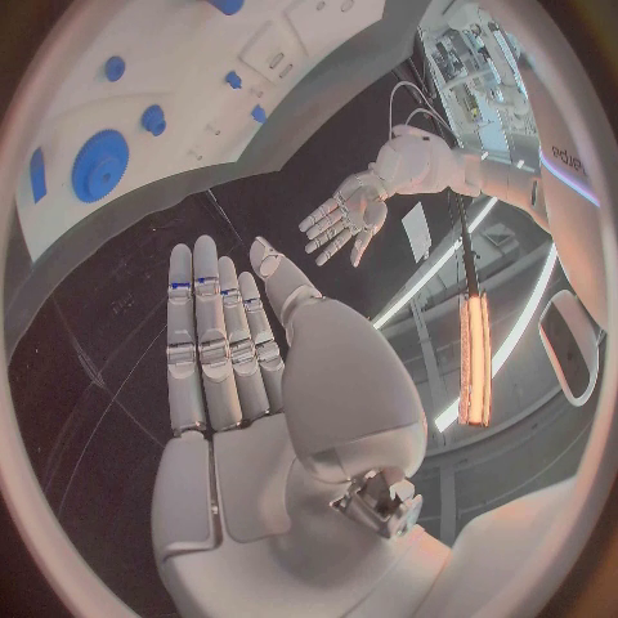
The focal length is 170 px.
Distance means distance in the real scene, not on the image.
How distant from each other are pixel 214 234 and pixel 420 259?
139.8 centimetres

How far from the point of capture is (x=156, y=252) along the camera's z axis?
577mm

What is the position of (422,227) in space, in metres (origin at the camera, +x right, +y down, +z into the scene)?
(0.877, -0.478, 1.035)

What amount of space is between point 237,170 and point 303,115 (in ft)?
0.721

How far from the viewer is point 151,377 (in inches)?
19.81

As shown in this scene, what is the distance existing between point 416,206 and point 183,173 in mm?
1327

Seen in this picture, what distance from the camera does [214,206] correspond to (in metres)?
0.857

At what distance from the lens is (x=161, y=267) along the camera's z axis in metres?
0.591

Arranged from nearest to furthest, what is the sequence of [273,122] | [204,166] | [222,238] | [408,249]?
[204,166] → [273,122] → [222,238] → [408,249]

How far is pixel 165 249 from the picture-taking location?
613 mm

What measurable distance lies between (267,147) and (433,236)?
1302mm

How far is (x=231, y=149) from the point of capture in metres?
0.277

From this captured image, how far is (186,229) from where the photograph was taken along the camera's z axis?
0.700 metres

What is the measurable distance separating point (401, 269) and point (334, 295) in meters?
0.530

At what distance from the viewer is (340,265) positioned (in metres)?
1.084

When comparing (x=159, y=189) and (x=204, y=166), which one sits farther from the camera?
(x=204, y=166)

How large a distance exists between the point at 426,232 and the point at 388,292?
0.488 metres

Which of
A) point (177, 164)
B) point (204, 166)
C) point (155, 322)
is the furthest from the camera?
point (155, 322)

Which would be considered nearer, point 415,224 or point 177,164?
point 177,164

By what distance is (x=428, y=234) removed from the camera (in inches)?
41.79

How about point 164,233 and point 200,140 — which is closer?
point 200,140

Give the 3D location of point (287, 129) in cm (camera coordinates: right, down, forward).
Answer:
(-4.2, -40.1, 38.4)

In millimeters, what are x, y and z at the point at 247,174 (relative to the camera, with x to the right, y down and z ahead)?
(-173, -340, 469)
